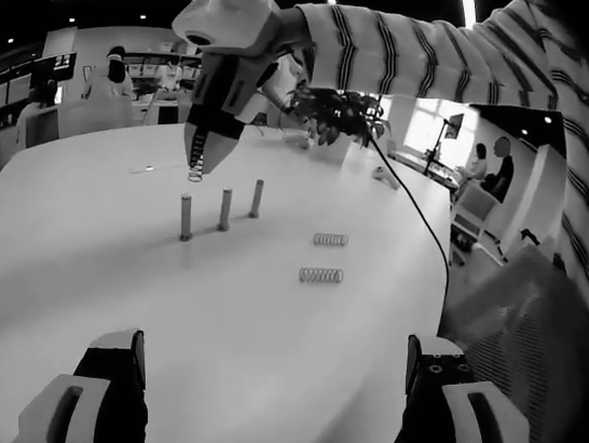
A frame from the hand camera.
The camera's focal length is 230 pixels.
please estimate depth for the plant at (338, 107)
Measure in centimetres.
73 centimetres
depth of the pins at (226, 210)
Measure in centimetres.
28 centimetres
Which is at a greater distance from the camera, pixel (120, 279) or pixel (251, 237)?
pixel (251, 237)
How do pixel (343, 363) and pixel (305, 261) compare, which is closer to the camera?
pixel (343, 363)
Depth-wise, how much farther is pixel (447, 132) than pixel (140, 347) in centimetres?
222 centimetres
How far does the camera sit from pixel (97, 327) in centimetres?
12 centimetres
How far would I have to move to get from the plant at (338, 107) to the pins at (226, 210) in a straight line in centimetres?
64 centimetres
